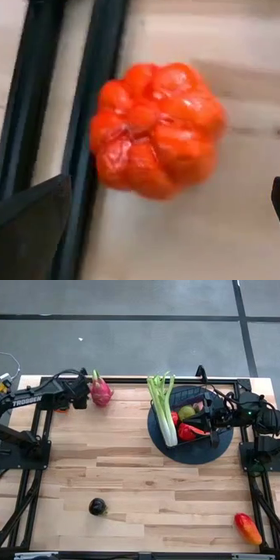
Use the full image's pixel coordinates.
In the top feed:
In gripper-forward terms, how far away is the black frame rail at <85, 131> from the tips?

That'd be 4 in.

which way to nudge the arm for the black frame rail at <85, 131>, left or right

Looks like left.

